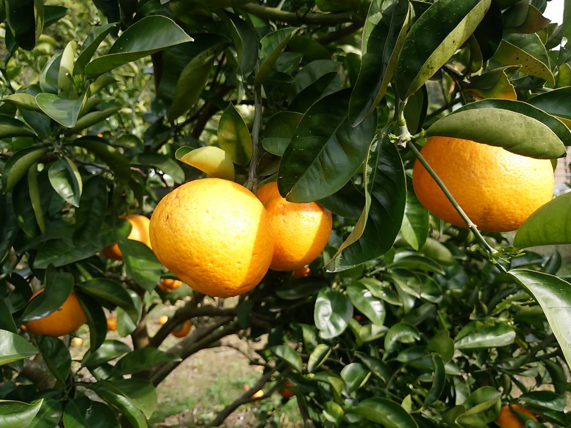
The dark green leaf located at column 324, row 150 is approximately 2 inches in width.
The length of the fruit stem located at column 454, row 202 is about 4 inches.
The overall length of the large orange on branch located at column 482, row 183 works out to 4 inches.
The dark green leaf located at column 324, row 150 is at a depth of 18 inches.
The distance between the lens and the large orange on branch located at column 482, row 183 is 19 inches.
